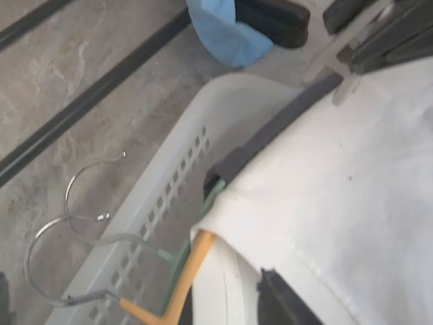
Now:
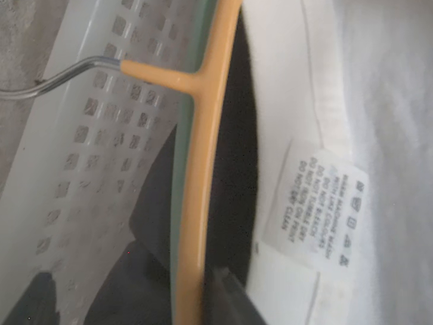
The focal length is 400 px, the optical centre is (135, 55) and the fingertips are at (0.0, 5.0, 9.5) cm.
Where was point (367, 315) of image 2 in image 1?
out of view
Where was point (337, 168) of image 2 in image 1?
out of view
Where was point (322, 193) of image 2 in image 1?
out of view
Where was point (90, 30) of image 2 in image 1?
[98, 275]
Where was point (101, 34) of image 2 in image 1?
[103, 280]
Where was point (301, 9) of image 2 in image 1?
[225, 298]
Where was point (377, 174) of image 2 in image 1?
out of view
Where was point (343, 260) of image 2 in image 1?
out of view
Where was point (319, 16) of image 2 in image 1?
[234, 306]
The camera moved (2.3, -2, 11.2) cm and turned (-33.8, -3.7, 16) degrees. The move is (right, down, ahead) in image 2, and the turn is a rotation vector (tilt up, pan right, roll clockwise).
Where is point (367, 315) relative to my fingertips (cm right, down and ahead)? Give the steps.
Match in image 1: out of view, so can't triangulate
Depth ≈ 9.8 cm
Right of the camera ≈ 5.7 cm
Down from the camera ≈ 6.0 cm
Offset = (right, down, depth) − fingertips = (5.7, 6.0, 9.8) − (0.0, 5.0, 9.5) = (5.7, 1.0, 0.3) cm
Between the fingers? no
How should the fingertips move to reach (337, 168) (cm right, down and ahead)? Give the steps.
Match in image 1: out of view, so can't triangulate
Depth ≈ 10.4 cm
Right of the camera ≈ 5.3 cm
Down from the camera ≈ 2.7 cm
Offset = (right, down, depth) − fingertips = (5.3, 2.7, 10.4) − (0.0, 5.0, 9.5) = (5.3, -2.3, 0.9) cm
Between the fingers? no
